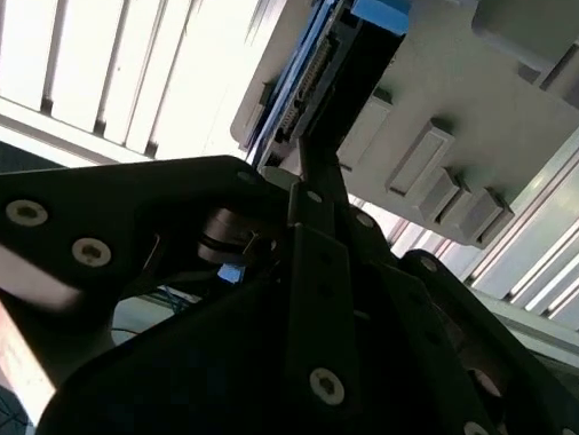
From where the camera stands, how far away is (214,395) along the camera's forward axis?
6.5cm

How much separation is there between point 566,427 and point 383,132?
0.779ft

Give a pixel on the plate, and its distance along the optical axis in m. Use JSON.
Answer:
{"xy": [488, 77], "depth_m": 0.283}

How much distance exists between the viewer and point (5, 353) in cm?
7.3

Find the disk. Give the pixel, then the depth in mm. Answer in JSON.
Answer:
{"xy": [349, 60], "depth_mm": 141}

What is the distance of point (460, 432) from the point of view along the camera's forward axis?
2.71 inches

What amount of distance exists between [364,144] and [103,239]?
246mm

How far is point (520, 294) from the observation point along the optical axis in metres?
0.387

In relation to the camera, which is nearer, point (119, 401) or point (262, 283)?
point (119, 401)

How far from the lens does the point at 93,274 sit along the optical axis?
0.071 metres

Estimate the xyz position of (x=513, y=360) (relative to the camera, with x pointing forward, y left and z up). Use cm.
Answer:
(10.3, -5.0, -3.2)

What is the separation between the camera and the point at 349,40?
0.138m

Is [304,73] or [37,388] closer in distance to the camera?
[37,388]

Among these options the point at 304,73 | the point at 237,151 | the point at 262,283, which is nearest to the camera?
the point at 262,283

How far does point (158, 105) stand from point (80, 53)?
0.199 ft

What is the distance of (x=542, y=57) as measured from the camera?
0.478ft

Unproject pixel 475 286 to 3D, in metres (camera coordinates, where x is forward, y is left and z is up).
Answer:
(0.383, -0.156, -0.058)

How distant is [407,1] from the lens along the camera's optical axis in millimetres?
129

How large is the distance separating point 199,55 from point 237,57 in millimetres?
25
